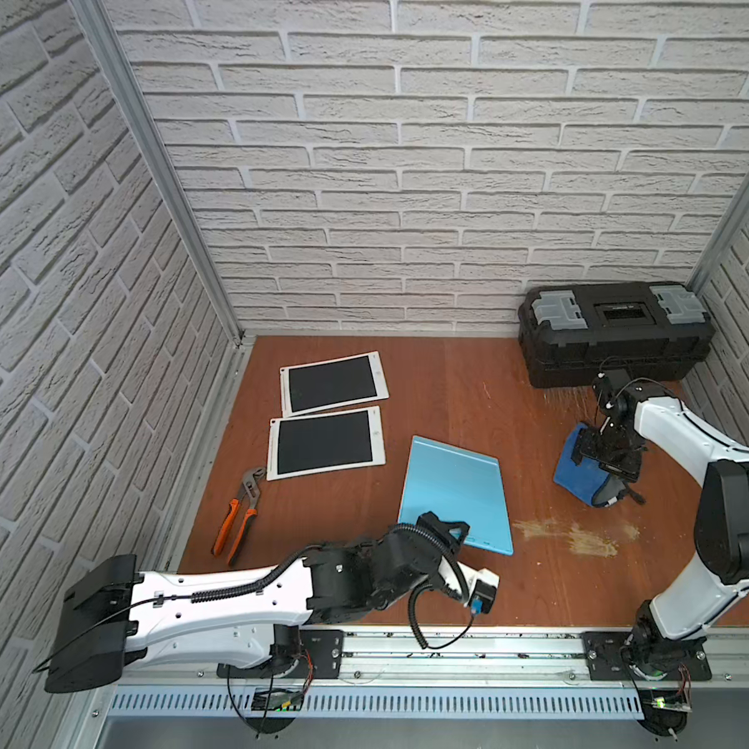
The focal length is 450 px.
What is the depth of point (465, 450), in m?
0.961
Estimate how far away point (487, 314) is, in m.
1.224
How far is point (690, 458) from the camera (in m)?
0.566
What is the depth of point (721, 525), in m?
0.485
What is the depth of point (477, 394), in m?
1.107
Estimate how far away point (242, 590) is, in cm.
48.8
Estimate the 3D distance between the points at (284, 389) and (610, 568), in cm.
81.0
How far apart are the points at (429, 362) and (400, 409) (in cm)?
16.9
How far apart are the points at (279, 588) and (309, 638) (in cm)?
32.8
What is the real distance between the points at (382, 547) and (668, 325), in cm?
82.3
